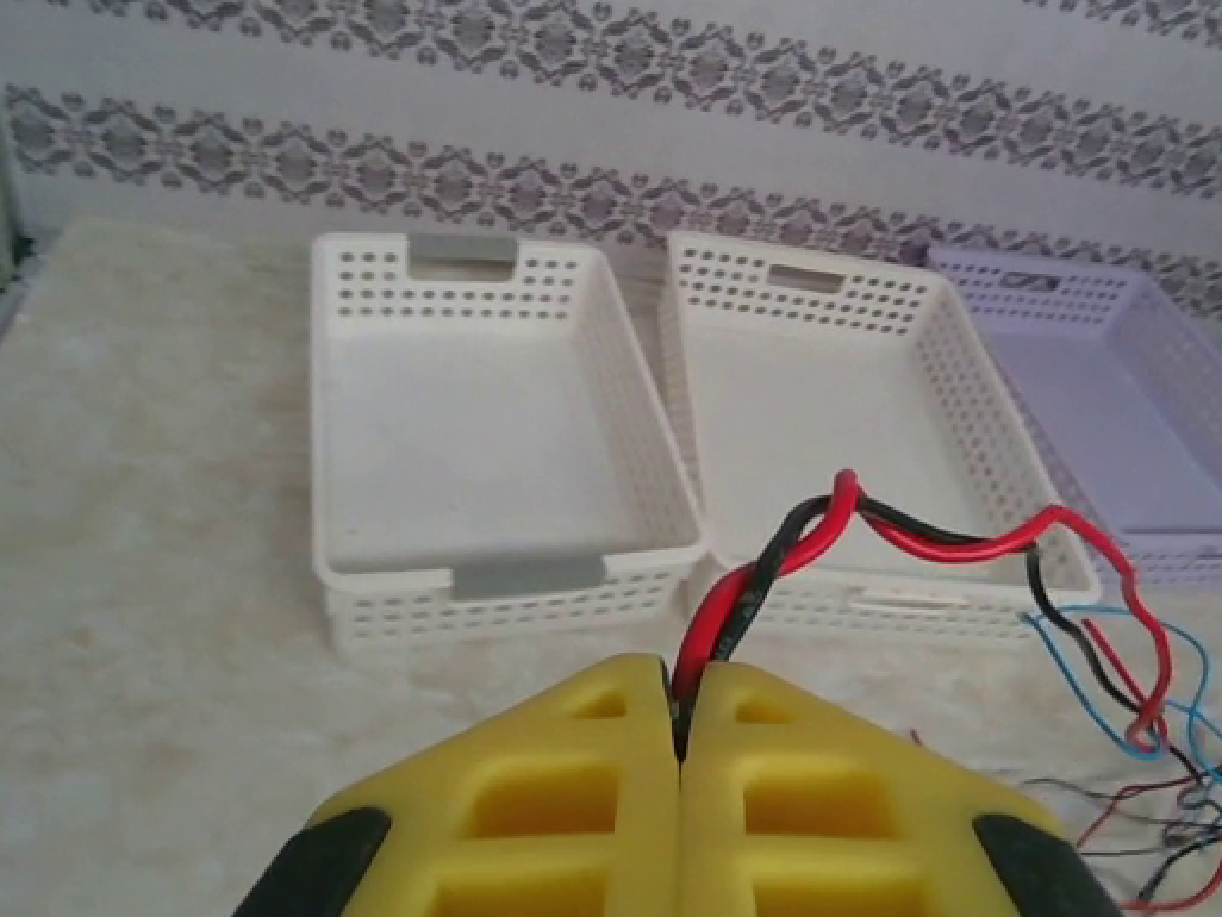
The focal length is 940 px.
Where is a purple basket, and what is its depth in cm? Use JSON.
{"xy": [1158, 444], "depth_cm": 85.0}
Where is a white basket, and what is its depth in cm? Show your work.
Location: (503, 487)
Edge pixels: (315, 442), (670, 436)
Span in the image = sqrt((670 - 315)^2 + (442 - 436)^2) = 355 px
Actual span ≈ 23.4 cm
Depth = focal length * actual span / span in the image = 940 * 23.4 / 355 = 62.0 cm
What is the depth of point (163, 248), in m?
0.717
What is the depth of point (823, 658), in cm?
58.7
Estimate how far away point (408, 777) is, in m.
0.068
